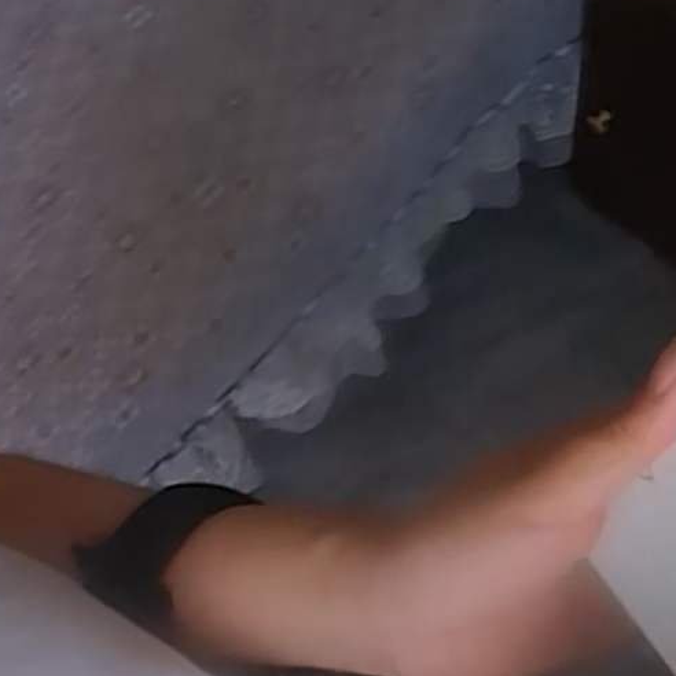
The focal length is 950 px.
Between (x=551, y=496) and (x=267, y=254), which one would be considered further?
(x=267, y=254)

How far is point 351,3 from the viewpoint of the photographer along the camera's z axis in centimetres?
97.0

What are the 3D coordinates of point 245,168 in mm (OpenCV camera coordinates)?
(-85, -163, 931)

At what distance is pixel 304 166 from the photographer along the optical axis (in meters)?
0.915

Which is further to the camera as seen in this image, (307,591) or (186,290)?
(186,290)

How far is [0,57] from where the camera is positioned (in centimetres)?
101.0

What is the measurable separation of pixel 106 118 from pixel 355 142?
0.264 m

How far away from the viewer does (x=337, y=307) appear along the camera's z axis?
1077 millimetres

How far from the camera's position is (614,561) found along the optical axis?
23.5 centimetres

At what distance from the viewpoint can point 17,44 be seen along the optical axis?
101.1 centimetres

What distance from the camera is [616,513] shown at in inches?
9.23

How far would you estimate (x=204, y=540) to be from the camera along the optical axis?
11.69 inches

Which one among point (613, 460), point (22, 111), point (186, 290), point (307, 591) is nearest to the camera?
point (613, 460)

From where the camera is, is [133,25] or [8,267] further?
[133,25]

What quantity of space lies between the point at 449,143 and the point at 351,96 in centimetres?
16.8

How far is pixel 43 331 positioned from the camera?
3.007ft

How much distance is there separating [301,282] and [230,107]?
185mm

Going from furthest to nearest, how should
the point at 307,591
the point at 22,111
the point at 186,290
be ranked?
the point at 22,111 > the point at 186,290 > the point at 307,591

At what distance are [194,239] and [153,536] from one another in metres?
0.636

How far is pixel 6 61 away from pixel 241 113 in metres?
0.245

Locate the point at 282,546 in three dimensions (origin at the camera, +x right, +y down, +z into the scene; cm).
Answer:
(-1.5, 6.1, 28.3)

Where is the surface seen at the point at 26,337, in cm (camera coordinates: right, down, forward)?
(-27.7, -0.1, 91.6)

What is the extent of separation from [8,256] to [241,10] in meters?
0.340
